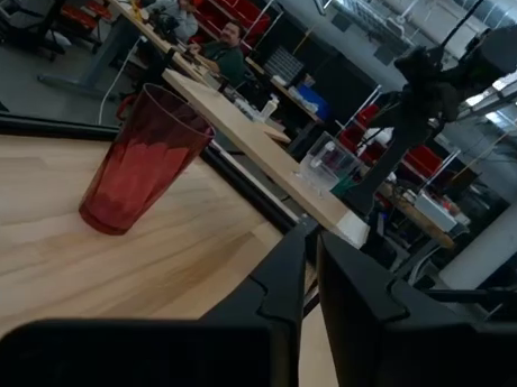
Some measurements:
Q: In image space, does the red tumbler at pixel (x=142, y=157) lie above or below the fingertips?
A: above
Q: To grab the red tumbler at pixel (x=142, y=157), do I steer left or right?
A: left
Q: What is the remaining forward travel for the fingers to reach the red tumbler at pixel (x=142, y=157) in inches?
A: 10.5 in
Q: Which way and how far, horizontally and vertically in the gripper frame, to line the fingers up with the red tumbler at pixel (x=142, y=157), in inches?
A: left by 6.0 in, down by 1.7 in
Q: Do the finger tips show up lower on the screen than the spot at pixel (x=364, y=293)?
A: no
